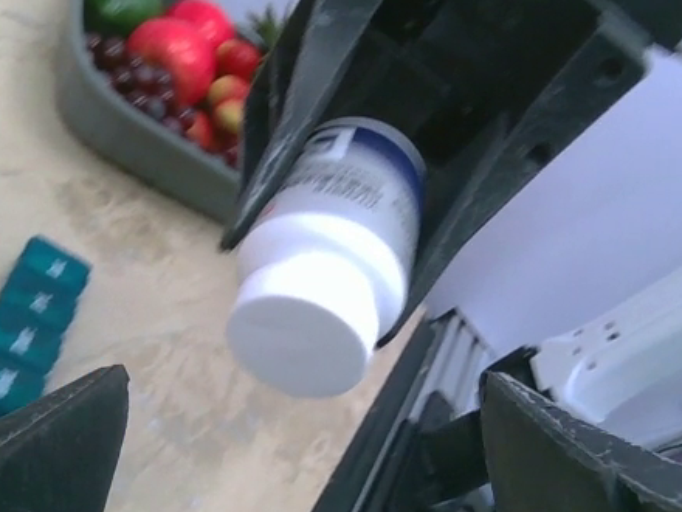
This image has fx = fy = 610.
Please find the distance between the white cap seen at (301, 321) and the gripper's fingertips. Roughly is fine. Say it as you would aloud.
Sixteen millimetres

